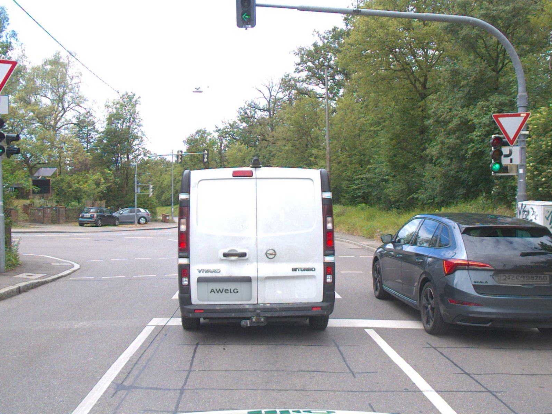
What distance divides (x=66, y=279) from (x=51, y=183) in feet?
126

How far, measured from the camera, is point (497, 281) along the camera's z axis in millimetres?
6134

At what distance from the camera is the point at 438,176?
2556cm

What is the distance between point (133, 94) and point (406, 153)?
40948 millimetres

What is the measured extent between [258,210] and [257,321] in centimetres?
113

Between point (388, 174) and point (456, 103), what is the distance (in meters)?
15.0

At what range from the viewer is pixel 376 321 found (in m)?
7.60

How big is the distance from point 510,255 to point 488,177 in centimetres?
1890

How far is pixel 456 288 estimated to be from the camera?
6338mm

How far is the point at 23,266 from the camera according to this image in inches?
536

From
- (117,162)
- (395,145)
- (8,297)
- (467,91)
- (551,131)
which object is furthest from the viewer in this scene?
(117,162)

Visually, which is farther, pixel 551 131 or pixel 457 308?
pixel 551 131

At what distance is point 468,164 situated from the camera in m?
21.3

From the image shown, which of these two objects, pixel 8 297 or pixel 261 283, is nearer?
pixel 261 283

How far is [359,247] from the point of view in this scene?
21.0m

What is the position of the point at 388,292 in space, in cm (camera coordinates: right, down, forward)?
(186, 135, 927)

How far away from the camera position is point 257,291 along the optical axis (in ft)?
19.8

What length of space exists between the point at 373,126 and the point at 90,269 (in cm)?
2927

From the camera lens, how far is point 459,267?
6.43 m

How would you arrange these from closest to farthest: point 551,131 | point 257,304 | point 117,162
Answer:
1. point 257,304
2. point 551,131
3. point 117,162

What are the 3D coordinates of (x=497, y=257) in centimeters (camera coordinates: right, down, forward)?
(243, 53, 618)

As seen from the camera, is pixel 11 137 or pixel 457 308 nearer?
pixel 457 308

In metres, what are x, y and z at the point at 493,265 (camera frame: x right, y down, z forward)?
(2.38, 0.61, 6.15)
